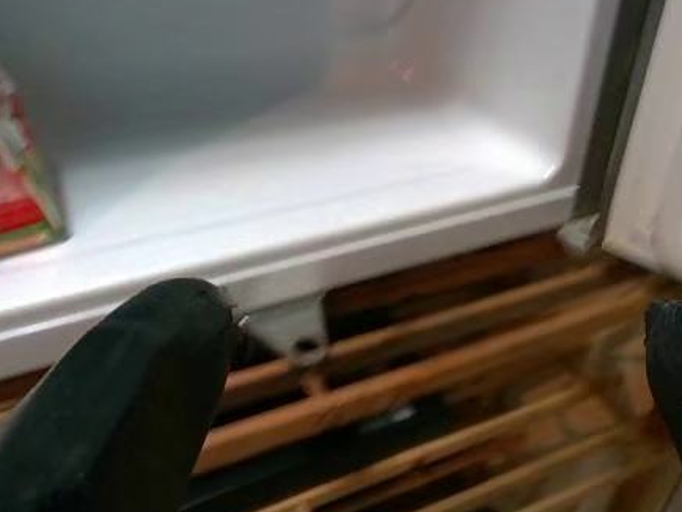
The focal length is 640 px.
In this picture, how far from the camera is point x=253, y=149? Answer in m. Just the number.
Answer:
0.386
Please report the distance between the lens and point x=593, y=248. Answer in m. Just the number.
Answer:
0.345
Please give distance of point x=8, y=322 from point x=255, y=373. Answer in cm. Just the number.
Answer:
10.0
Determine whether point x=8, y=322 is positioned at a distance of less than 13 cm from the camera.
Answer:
no
